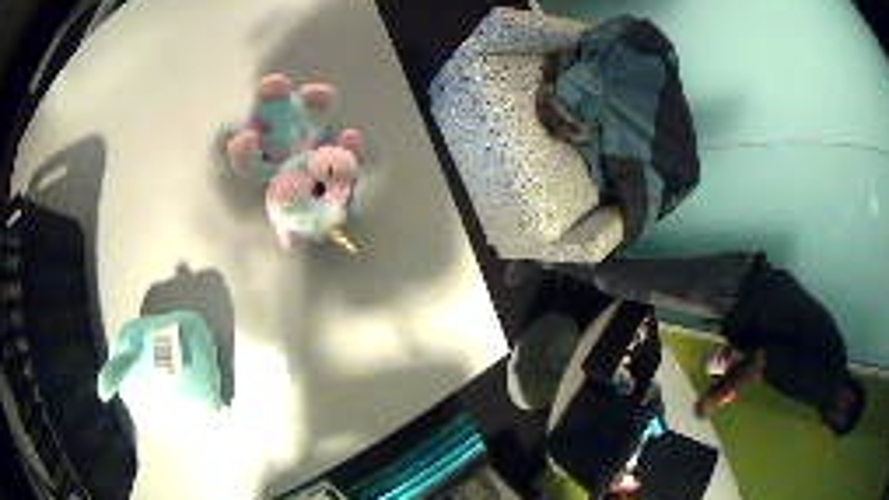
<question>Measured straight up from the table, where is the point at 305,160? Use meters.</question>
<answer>It's 0.064 m up.</answer>
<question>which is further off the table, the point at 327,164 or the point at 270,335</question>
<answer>The point at 327,164 is higher.</answer>
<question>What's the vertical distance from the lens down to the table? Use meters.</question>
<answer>The camera is at 0.279 m.</answer>
